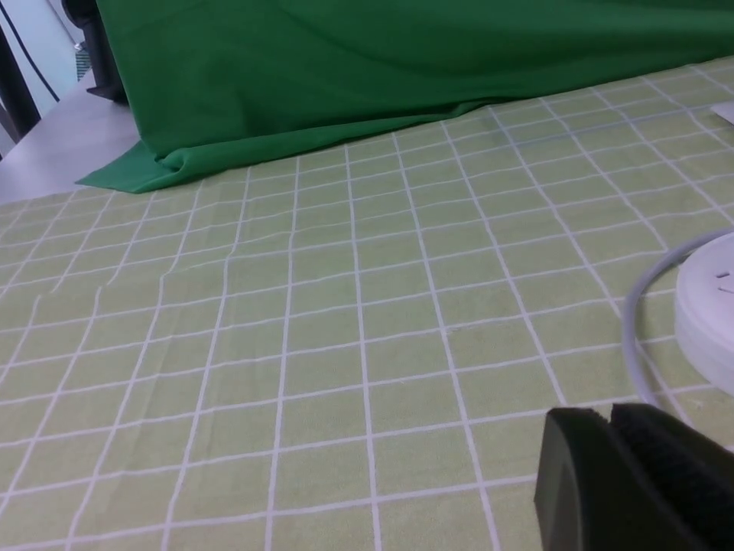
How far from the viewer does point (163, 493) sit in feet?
1.112

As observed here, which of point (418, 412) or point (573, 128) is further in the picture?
point (573, 128)

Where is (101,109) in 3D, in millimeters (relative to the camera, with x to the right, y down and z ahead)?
(-391, -245, 1009)

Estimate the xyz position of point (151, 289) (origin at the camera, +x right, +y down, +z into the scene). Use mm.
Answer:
(-164, 11, 519)

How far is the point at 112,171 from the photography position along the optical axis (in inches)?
29.95

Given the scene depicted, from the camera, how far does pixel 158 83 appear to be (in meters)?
0.668

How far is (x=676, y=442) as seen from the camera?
10.3 cm

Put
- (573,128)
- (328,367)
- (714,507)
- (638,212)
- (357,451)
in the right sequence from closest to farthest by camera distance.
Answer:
(714,507) → (357,451) → (328,367) → (638,212) → (573,128)

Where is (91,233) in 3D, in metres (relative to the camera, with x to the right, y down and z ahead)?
(-0.255, -0.039, 0.631)

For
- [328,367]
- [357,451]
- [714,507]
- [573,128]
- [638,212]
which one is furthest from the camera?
[573,128]

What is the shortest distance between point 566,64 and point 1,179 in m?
0.656

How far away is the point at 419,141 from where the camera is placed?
0.659 m

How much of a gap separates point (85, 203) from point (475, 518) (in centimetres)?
55.4

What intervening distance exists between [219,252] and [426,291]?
0.191 meters

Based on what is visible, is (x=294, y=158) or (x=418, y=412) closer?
(x=418, y=412)

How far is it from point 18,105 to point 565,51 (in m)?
0.896

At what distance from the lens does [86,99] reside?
1.077 m

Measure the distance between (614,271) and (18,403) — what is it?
0.378 meters

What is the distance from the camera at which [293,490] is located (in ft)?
1.068

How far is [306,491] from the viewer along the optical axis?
323mm

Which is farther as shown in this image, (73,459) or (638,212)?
(638,212)

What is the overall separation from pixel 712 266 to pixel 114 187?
572mm

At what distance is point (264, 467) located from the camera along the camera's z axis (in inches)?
13.45
